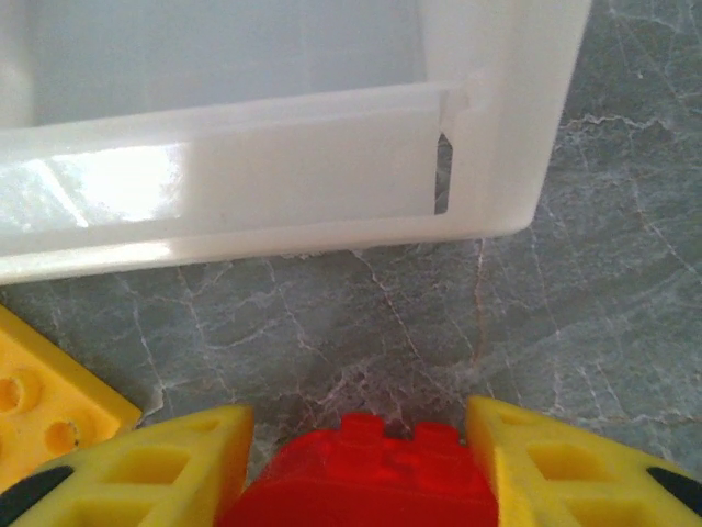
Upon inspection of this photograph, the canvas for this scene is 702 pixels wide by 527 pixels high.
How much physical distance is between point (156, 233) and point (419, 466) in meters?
0.062

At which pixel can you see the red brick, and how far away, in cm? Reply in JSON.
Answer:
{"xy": [357, 489], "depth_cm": 7.0}

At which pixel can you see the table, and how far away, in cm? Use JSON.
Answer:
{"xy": [570, 318], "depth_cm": 9.9}

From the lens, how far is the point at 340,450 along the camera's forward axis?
7.9cm

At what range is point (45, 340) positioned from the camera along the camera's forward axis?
107 millimetres

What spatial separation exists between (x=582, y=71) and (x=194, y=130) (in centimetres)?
9.3

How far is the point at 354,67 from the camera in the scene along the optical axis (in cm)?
10.5

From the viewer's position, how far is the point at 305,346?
0.103m

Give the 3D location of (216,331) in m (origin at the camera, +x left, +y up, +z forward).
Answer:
(0.034, -0.017, 0.105)

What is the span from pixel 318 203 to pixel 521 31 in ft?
0.120

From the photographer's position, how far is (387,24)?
0.343 ft

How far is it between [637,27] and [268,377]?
0.123m

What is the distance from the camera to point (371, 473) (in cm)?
7.4

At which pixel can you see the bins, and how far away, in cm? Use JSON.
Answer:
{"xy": [329, 165], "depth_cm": 6.5}

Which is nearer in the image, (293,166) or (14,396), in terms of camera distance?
(293,166)

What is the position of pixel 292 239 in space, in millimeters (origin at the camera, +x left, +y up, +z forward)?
(11, 3, 74)

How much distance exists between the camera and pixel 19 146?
6.2 centimetres

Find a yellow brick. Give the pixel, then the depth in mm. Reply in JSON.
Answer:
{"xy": [49, 401], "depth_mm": 97}

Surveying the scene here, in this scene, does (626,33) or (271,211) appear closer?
(271,211)

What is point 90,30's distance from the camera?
110 mm
